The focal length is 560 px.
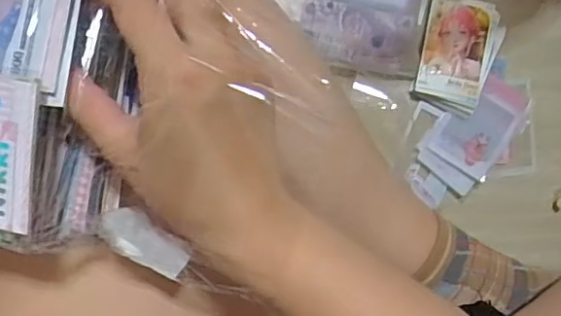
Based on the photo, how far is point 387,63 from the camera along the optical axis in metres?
0.461

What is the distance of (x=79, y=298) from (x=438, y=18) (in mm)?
348

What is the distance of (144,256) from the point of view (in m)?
0.282

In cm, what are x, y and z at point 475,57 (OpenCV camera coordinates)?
(16.5, -8.5, 46.3)

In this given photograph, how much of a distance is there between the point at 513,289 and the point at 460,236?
0.061 m

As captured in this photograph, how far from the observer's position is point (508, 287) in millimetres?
441

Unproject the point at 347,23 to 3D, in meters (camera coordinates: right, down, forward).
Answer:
(0.053, -0.106, 0.440)

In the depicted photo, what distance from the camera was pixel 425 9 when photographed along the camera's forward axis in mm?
467

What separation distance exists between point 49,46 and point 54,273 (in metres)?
0.132

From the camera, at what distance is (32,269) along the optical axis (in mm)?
316

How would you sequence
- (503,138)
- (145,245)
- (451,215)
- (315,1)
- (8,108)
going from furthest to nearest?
1. (451,215)
2. (503,138)
3. (315,1)
4. (145,245)
5. (8,108)

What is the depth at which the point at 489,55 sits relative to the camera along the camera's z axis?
1.532ft

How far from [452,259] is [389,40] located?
0.182 m

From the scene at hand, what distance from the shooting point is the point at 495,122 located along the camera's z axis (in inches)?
18.47

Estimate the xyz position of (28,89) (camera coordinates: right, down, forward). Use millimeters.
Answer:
(-104, -28, 238)

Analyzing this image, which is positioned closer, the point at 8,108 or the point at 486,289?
the point at 8,108

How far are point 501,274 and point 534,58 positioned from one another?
19.2cm

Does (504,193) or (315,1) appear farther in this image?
(504,193)

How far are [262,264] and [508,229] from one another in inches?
13.22

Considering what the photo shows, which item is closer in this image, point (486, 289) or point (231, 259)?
point (231, 259)

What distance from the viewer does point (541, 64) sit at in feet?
1.587

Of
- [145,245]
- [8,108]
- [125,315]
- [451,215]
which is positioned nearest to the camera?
[8,108]

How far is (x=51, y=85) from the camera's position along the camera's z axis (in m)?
0.247
